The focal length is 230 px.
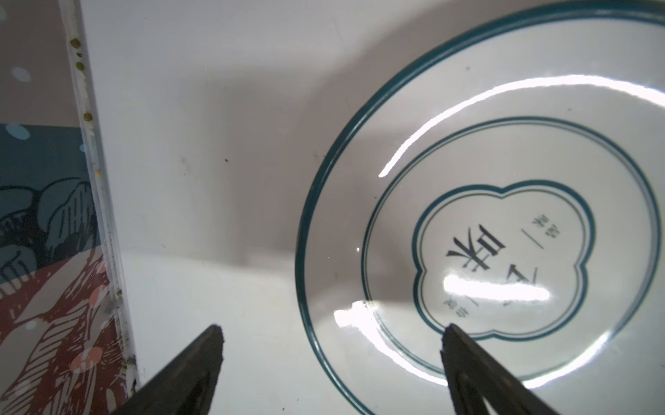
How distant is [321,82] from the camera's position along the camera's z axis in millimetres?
96

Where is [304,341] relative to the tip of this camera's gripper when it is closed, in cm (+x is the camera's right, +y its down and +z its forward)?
(-1.4, 2.1, 3.4)

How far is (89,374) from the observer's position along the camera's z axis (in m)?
0.193

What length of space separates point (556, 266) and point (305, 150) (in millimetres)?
117

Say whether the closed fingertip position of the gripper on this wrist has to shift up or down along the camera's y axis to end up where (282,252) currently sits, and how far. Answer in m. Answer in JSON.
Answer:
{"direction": "up", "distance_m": 0.027}

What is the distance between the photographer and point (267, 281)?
0.404 feet

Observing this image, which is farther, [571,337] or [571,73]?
[571,337]

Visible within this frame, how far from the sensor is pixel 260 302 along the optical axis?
0.127 metres

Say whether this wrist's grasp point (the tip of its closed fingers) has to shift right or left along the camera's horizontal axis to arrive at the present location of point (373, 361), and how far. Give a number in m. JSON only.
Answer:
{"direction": "right", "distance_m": 0.023}

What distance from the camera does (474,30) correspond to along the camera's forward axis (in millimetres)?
81

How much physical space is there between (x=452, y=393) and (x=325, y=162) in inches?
3.83

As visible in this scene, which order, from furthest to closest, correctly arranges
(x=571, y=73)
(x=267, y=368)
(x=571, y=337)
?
(x=267, y=368) > (x=571, y=337) > (x=571, y=73)

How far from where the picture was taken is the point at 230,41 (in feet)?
0.321

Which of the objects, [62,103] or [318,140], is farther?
[62,103]

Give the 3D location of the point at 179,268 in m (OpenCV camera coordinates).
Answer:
(-0.084, 0.034, 0.129)

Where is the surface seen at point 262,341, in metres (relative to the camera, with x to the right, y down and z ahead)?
(-0.039, 0.074, 0.132)

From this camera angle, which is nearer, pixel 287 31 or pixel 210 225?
pixel 287 31

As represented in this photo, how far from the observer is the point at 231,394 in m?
0.146

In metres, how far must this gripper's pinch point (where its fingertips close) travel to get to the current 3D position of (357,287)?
0.029

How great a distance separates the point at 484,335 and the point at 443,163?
8.1 cm

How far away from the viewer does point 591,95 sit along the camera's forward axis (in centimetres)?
8.2

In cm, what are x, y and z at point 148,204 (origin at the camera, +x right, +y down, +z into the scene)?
(-9.6, 0.1, 12.2)

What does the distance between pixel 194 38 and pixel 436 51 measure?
0.099 meters

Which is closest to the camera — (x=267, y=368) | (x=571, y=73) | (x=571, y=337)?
(x=571, y=73)

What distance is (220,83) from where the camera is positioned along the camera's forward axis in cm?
10.3

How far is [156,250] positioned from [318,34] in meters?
0.131

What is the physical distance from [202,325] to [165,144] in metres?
0.096
